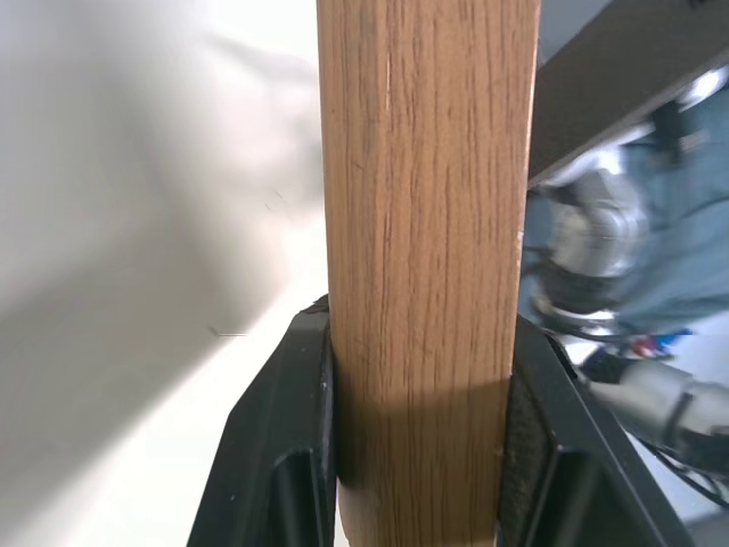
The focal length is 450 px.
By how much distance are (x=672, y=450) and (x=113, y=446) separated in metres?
0.40

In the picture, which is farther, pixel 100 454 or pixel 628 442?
pixel 100 454

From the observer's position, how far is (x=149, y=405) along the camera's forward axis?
127 mm

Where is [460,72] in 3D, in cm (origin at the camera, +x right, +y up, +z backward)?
(1.3, 2.7, -6.0)

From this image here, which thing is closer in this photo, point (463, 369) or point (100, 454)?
point (463, 369)

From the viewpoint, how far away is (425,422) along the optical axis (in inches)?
2.68

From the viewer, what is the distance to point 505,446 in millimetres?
70

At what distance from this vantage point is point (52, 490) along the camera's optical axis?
4.18 inches

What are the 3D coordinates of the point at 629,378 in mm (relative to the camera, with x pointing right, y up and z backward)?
(227, -89, -381)

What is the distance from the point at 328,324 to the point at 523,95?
47 mm

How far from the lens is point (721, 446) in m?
0.33

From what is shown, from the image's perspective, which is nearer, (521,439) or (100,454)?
(521,439)

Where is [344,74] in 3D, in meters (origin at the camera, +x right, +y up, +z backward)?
(-0.003, 0.028, -0.062)

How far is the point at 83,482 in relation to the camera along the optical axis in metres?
0.11

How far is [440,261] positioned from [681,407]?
395 millimetres

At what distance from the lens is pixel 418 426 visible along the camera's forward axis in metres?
0.07

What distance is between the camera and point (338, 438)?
74 millimetres

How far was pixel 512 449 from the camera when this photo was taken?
68mm
